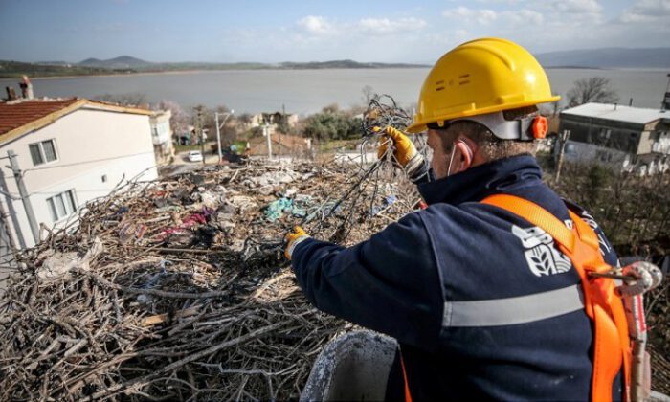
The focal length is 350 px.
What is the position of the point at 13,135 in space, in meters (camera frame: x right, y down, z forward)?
(-9.63, -1.97, 10.55)

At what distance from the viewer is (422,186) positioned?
1.75 metres

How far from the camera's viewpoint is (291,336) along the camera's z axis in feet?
8.97

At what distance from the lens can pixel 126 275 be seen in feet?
11.1

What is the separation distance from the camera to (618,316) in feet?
4.14

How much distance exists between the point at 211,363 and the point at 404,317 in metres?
1.98

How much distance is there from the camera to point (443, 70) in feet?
5.86

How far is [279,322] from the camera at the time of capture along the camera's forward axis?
2.76m

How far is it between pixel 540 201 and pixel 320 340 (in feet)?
6.36

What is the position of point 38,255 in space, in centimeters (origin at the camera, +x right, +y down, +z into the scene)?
(-313, 57, 372)

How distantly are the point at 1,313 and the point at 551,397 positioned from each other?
13.9ft

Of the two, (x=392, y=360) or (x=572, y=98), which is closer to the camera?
(x=392, y=360)

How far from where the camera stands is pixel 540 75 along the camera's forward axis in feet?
5.57

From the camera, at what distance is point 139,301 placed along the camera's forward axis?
306cm

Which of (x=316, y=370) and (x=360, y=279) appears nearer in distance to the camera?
(x=360, y=279)

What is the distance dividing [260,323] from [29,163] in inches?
507

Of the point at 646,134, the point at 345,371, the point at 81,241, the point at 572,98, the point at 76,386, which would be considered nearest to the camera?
the point at 345,371

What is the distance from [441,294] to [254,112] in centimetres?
5002

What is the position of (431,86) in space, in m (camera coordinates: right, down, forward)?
(0.50, -0.60, 1.83)

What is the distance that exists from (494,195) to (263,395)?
6.86ft

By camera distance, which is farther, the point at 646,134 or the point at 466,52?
the point at 646,134

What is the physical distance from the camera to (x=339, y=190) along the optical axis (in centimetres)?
527

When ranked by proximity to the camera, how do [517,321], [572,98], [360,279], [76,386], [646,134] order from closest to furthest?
[517,321]
[360,279]
[76,386]
[646,134]
[572,98]
